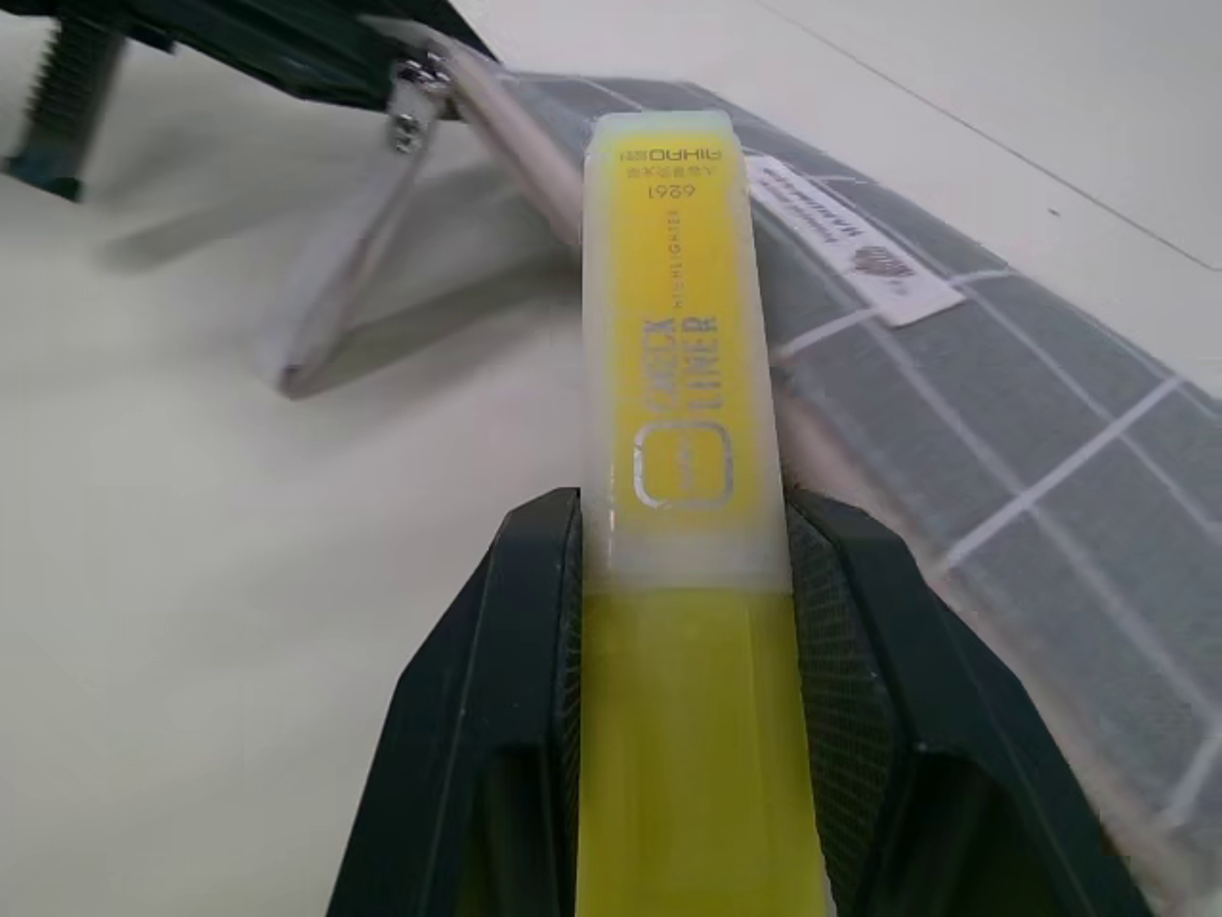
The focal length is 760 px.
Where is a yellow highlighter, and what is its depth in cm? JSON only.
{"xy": [697, 807], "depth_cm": 7.8}
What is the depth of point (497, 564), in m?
0.075
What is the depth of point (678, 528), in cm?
8.8
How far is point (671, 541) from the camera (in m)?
0.088
